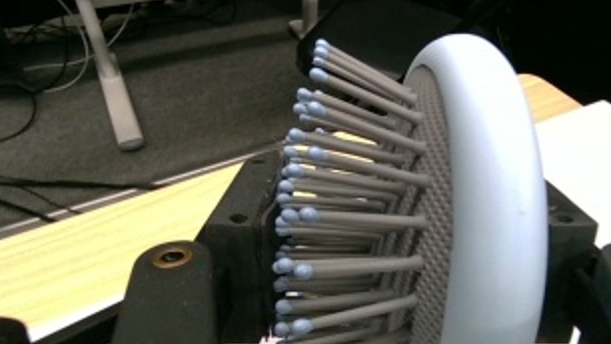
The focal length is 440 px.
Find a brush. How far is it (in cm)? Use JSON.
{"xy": [410, 267], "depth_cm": 7.7}
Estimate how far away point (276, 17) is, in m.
1.868
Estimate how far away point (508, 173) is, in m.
0.067
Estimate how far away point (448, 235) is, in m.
0.071
